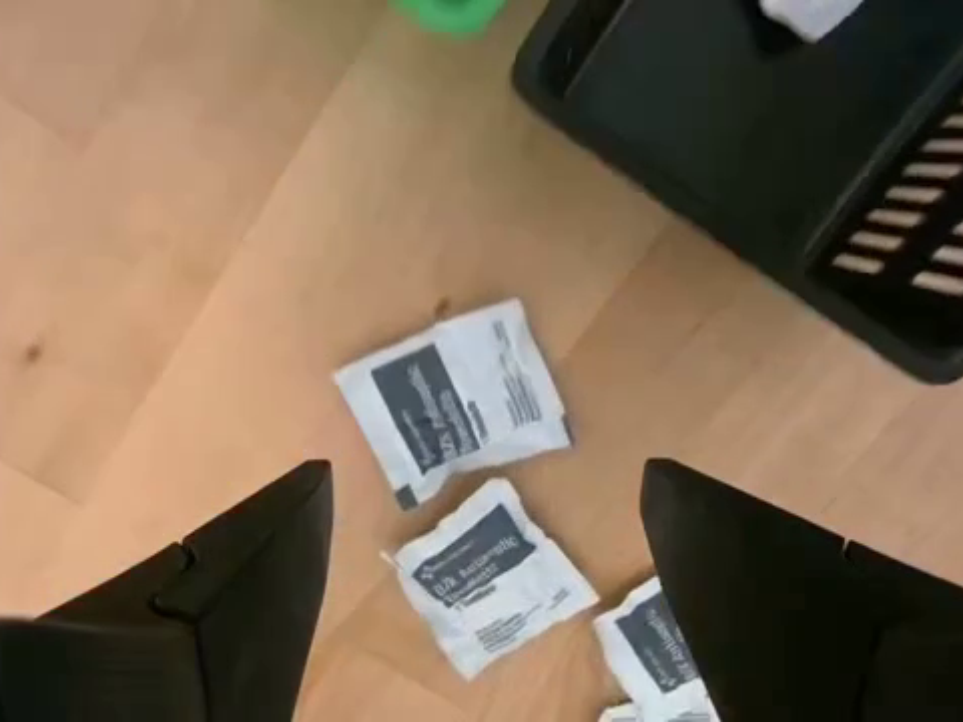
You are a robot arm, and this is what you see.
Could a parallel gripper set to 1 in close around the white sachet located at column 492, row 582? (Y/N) N.
